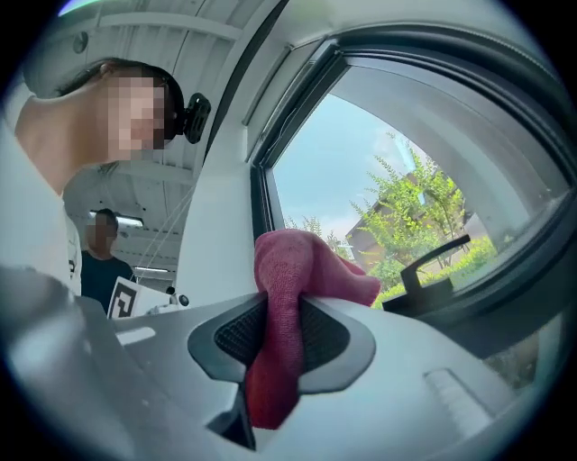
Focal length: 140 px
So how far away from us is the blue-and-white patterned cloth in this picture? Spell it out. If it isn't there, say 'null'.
null
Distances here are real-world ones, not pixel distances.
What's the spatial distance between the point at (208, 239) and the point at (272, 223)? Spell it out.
twenty-four centimetres
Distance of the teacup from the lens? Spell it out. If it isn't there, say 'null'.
null
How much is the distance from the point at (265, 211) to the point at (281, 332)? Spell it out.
forty-nine centimetres
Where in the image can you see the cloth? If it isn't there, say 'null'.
(290, 266)
